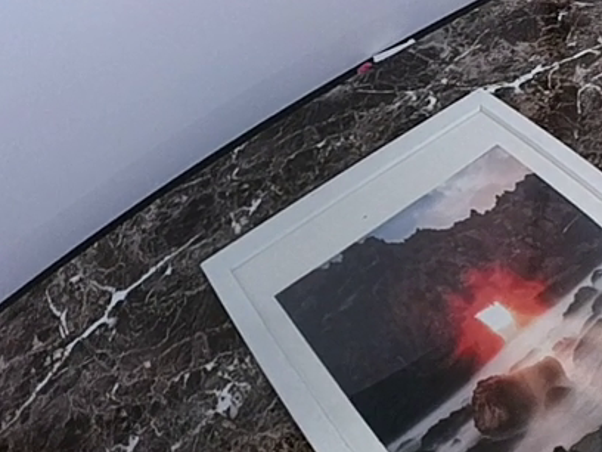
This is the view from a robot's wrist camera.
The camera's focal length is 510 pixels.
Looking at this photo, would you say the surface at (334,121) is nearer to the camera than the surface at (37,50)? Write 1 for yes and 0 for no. 0
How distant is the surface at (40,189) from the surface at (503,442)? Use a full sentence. The vector from the surface at (503,442) to the surface at (40,189) has a length of 48.1 centimeters.
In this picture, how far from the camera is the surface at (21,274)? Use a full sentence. The z-distance from the camera to the surface at (21,274) is 52.0 centimeters.
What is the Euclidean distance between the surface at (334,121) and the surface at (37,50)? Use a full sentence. The surface at (37,50) lies at a distance from the surface at (334,121) of about 31.2 centimeters.
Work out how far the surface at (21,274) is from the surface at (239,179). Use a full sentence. A straight line from the surface at (21,274) to the surface at (239,179) would be 27.7 centimeters long.
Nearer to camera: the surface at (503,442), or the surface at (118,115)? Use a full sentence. The surface at (503,442) and the surface at (118,115) differ in depth, and the closer of them is the surface at (503,442).
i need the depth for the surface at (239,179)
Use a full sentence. The z-distance from the camera to the surface at (239,179) is 52.0 centimeters.
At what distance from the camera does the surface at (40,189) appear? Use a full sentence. Relative to the camera, the surface at (40,189) sits at a depth of 47.9 centimeters.
